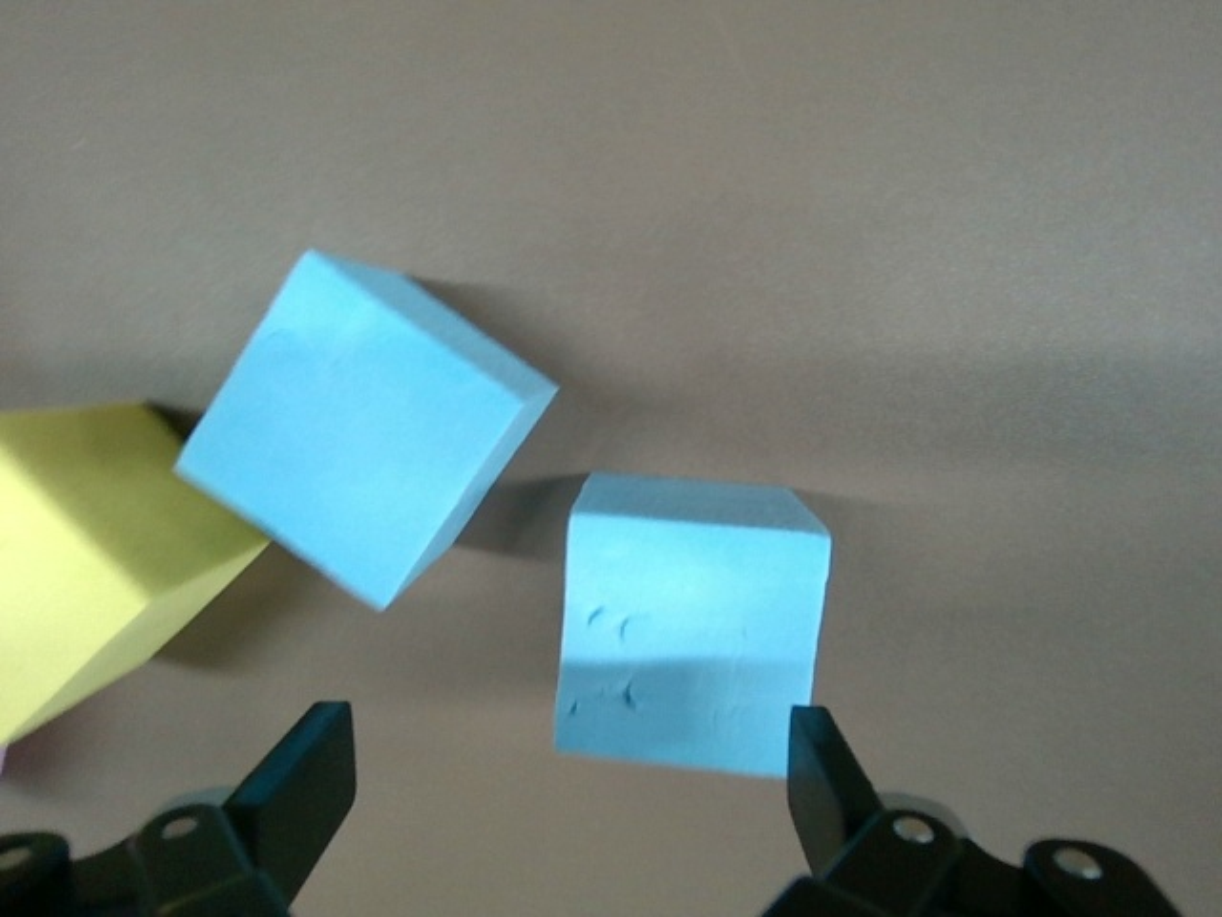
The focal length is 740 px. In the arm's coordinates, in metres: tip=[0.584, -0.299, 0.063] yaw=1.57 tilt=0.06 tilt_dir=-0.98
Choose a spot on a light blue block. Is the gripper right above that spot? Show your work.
Light blue block: pixel (694, 577)
Going straight down, the gripper lands at: (576, 723)
Error right in the image: about 0.028 m
Error up in the image: about 0.035 m
Image right, in the arm's axes = (cos(yaw), sin(yaw)) = (cos(1.57), sin(1.57)) = (0.001, 1.000)
Image up, in the arm's axes = (-sin(yaw), cos(yaw)) = (-1.000, 0.001)
Move = error right * image right + error up * image up = 0.028 * (0.001, 1.000) + 0.035 * (-1.000, 0.001) = (-0.035, 0.028) m
New position = tip + move = (0.584, -0.299) + (-0.035, 0.028) = (0.549, -0.271) m
Length of the move = sqrt((-0.035)^2 + 0.028^2) = 0.045 m
Lined up (within 0.02 m)? 0.045 >= 0.02, so no
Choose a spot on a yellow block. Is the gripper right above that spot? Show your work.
Yellow block: pixel (117, 549)
Going straight down, the gripper lands at: (576, 723)
Error right in the image: about -0.112 m
Error up in the image: about 0.041 m
Image right, in the arm's axes = (cos(yaw), sin(yaw)) = (cos(1.57), sin(1.57)) = (0.001, 1.000)
Image up, in the arm's axes = (-sin(yaw), cos(yaw)) = (-1.000, 0.001)
Move = error right * image right + error up * image up = -0.112 * (0.001, 1.000) + 0.041 * (-1.000, 0.001) = (-0.041, -0.112) m
New position = tip + move = (0.584, -0.299) + (-0.041, -0.112) = (0.543, -0.411) m
Length of the move = sqrt((-0.041)^2 + (-0.112)^2) = 0.119 m
Lined up (within 0.02 m)? 0.119 >= 0.02, so no
